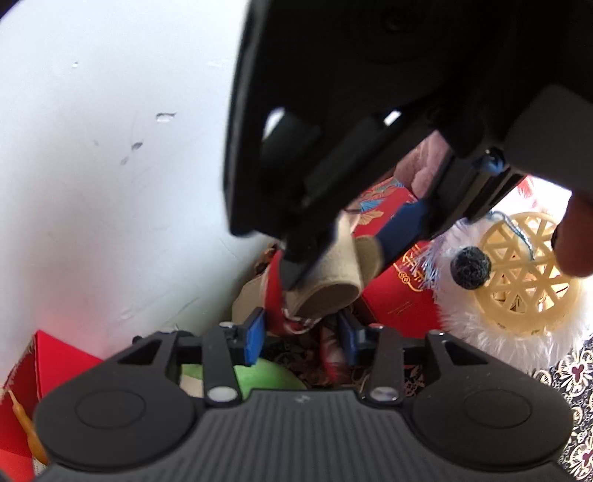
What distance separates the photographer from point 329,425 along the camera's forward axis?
4.9cm

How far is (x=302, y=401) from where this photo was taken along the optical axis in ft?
0.19

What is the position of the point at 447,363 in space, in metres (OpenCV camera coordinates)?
(0.042, 0.036, 0.069)

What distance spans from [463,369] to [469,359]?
13 millimetres

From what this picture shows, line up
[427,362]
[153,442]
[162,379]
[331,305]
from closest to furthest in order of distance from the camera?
[153,442] → [162,379] → [427,362] → [331,305]

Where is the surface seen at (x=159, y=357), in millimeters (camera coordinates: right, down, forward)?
(-45, 35, 70)

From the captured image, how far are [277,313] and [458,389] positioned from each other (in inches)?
3.45

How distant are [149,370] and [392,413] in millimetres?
63

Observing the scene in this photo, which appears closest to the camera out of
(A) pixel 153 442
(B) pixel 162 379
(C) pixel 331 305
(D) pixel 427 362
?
(A) pixel 153 442

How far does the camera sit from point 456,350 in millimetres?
79

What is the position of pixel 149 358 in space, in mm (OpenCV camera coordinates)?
(-53, 39, 77)

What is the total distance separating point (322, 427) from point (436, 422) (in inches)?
0.98

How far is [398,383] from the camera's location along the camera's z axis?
0.208 ft

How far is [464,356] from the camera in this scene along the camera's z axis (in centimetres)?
7.5

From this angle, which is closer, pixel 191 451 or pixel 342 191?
pixel 191 451

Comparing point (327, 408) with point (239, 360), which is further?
point (239, 360)

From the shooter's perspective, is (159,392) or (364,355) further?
(364,355)

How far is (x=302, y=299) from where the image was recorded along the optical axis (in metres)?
0.11

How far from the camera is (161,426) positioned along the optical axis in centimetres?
4.3

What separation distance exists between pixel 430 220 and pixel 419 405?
7.8 cm

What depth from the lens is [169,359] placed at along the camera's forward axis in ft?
0.24

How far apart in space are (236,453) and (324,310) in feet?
0.27

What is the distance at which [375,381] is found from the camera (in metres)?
0.07
